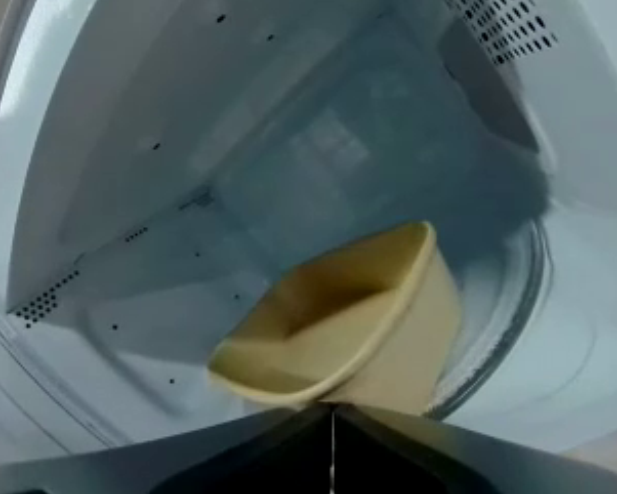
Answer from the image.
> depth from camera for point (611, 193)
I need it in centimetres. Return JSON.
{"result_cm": 7}
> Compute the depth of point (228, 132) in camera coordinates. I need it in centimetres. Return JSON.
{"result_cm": 29}
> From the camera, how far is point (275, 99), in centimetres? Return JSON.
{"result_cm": 28}
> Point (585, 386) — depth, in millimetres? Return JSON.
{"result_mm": 77}
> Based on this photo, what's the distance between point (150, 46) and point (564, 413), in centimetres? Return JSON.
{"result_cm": 20}
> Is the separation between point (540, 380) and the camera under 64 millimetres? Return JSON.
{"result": false}
